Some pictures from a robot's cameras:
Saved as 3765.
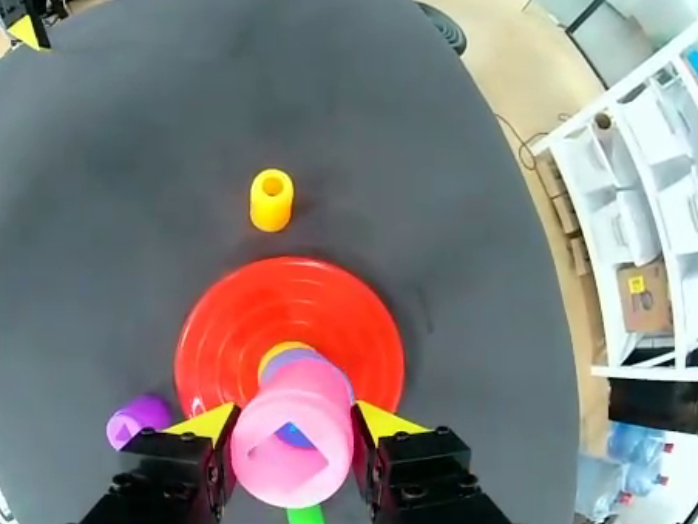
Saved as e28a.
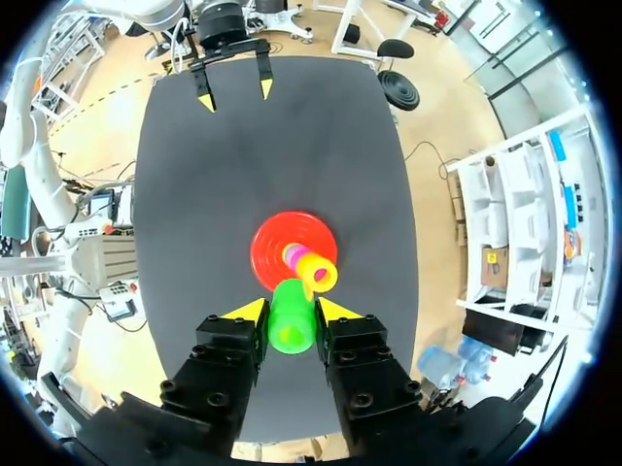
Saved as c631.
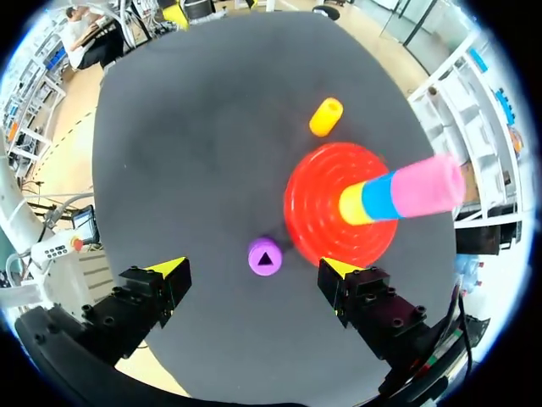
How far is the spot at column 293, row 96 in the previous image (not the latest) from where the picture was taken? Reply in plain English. From where the picture was taken, the spot at column 293, row 96 in the previous image (not the latest) is about 17 inches away.
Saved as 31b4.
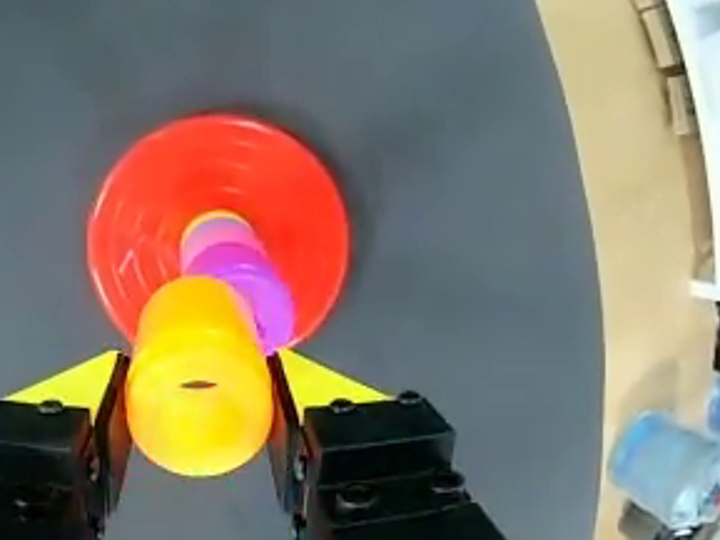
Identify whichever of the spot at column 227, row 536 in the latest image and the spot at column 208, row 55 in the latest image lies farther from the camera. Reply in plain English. When the spot at column 227, row 536 in the latest image and the spot at column 208, row 55 in the latest image are compared by camera distance, the farther is the spot at column 227, row 536 in the latest image.
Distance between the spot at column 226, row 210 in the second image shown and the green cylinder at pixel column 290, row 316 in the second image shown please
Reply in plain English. Going straight from the spot at column 226, row 210 in the second image shown to the green cylinder at pixel column 290, row 316 in the second image shown covers 14 inches.
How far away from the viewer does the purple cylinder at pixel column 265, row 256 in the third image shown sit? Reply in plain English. The distance between the camera and the purple cylinder at pixel column 265, row 256 in the third image shown comes out to 6 inches.
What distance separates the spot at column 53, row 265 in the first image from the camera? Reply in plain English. Looking through the camera, the spot at column 53, row 265 in the first image is about 8 inches away.
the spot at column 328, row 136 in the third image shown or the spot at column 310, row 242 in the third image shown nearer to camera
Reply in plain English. Of the spot at column 310, row 242 in the third image shown and the spot at column 328, row 136 in the third image shown, the one nearer the lens is the spot at column 310, row 242 in the third image shown.
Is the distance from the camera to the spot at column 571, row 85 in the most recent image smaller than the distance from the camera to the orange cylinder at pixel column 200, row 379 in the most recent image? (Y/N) N.
